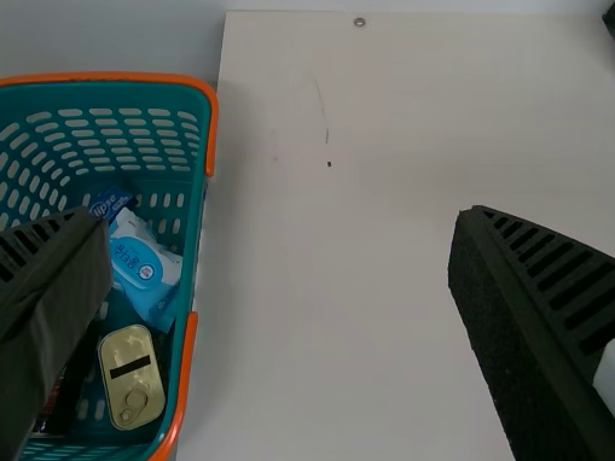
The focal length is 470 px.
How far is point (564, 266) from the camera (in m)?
0.09
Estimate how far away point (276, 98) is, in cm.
53.9
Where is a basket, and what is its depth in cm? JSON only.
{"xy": [21, 150], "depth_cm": 53.4}
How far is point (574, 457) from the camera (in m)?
0.06
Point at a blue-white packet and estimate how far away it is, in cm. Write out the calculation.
Location: (148, 270)
Opposite edges: (124, 291), (164, 249)
Span in the image = √((164 − 124)² + (291 − 249)²) = 58 px
Real span ≈ 6.3 cm
Depth = focal length × real span / span in the image = 470 × 6.3 / 58 = 51.1 cm
